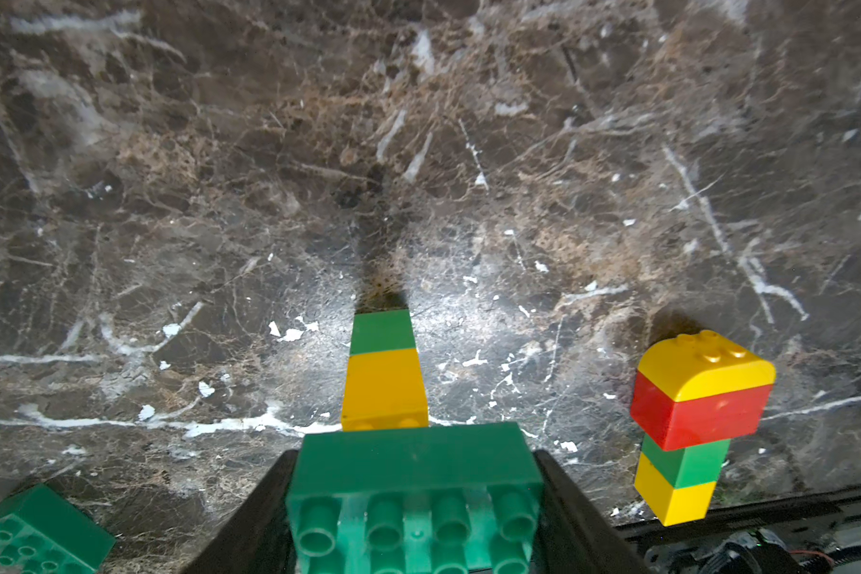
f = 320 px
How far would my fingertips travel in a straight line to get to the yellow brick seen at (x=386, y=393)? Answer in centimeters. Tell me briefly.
The yellow brick seen at (x=386, y=393) sits 3.1 cm from the gripper's fingertips.
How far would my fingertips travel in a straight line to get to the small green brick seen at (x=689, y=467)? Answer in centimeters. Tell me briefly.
The small green brick seen at (x=689, y=467) sits 23.1 cm from the gripper's fingertips.
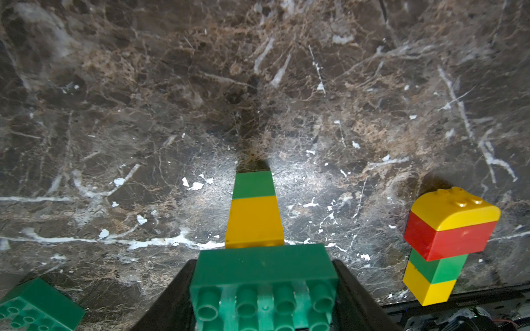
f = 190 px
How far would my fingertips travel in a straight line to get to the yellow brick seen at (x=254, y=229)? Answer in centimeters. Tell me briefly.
The yellow brick seen at (x=254, y=229) sits 2.0 cm from the gripper's fingertips.
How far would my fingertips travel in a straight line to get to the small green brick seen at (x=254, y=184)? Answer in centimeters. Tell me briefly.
The small green brick seen at (x=254, y=184) sits 6.3 cm from the gripper's fingertips.
